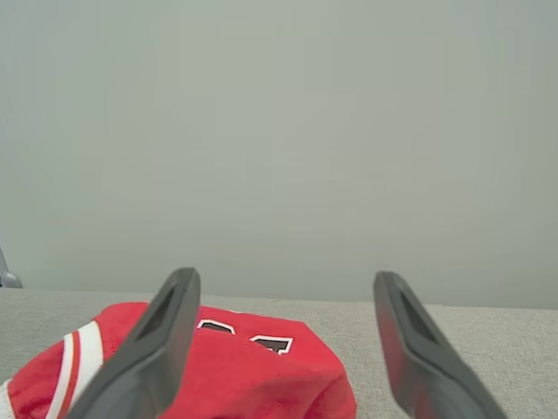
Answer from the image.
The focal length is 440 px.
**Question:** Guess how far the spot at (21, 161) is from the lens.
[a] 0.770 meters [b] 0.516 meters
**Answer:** a

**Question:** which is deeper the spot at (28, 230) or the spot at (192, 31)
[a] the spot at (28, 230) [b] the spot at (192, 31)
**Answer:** a

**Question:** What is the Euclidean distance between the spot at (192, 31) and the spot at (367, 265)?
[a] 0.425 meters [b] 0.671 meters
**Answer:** a

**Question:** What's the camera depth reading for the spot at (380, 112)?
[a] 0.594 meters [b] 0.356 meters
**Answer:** a

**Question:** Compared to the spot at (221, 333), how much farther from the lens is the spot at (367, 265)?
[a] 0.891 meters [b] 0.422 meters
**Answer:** b

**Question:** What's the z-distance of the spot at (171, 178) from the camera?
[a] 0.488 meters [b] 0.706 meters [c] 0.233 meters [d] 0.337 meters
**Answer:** b

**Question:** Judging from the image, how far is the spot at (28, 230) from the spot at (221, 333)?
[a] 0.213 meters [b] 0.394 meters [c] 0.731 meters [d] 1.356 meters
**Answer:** c

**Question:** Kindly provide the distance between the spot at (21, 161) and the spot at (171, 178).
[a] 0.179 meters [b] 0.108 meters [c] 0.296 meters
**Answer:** c

